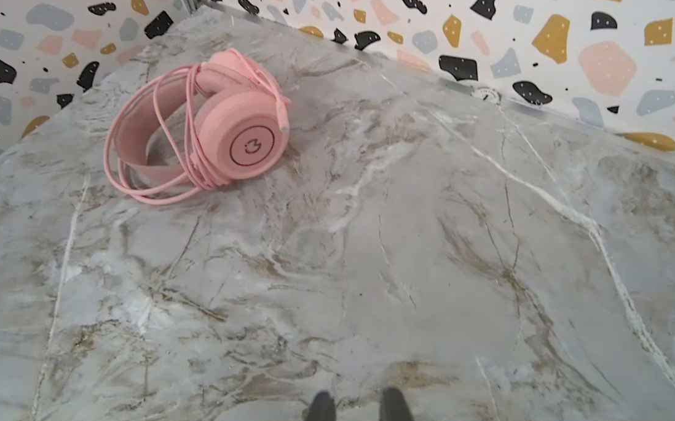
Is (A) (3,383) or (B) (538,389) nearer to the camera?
(B) (538,389)

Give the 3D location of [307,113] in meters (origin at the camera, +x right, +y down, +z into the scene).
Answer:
(-0.038, -0.122, 0.539)

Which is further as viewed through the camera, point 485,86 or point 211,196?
point 485,86

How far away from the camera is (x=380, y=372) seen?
354 mm

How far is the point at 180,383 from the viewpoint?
1.235 ft

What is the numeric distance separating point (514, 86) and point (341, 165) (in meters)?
0.246

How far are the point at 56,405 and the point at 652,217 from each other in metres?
0.567

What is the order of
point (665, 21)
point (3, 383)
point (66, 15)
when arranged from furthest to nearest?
point (66, 15), point (3, 383), point (665, 21)

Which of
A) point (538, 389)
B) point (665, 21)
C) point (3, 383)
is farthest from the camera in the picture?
point (3, 383)

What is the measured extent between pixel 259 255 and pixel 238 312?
0.188ft

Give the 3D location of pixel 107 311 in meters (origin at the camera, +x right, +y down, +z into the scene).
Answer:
(-0.223, 0.090, 0.427)

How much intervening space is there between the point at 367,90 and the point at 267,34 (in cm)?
22.0

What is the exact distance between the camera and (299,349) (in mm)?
376

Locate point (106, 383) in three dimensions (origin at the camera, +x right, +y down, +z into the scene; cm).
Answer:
(-20.1, 14.0, 38.8)

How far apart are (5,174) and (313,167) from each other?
1.351 ft

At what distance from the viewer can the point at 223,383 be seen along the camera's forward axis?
1.218 ft

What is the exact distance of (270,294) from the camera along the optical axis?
408mm

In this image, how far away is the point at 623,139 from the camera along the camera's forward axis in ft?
1.485

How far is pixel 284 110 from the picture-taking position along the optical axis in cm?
44.9

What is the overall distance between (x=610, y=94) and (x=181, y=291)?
0.502m

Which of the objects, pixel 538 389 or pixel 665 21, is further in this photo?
pixel 665 21

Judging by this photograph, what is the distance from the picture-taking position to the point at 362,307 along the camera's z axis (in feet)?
1.268

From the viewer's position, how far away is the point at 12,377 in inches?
15.98
